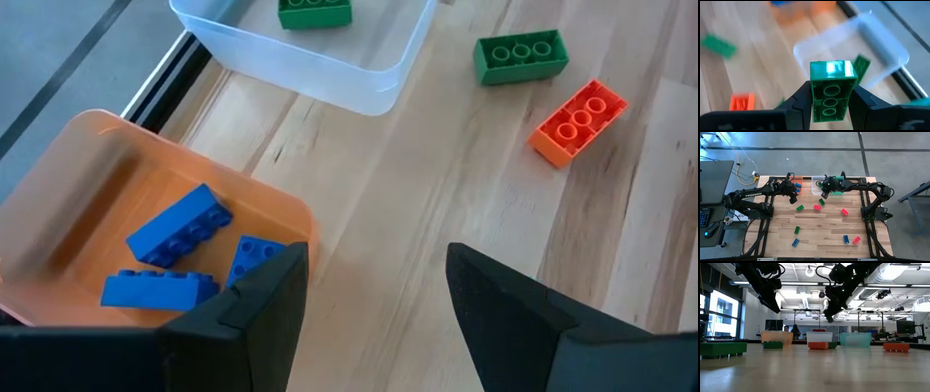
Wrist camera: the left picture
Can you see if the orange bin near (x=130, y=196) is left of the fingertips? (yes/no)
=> Yes.
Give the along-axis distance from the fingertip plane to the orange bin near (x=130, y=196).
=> 16.7cm.
